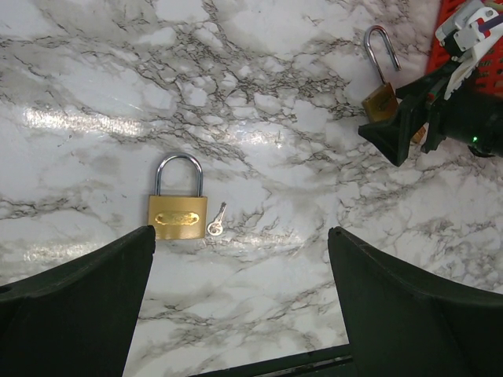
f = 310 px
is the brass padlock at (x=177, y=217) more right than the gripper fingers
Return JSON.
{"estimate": false}
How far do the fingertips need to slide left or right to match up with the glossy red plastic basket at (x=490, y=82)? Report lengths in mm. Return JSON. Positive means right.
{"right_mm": 311}
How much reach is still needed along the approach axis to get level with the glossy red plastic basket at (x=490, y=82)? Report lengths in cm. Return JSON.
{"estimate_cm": 27.9}
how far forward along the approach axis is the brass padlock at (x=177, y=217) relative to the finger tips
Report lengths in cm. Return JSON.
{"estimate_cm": 12.1}
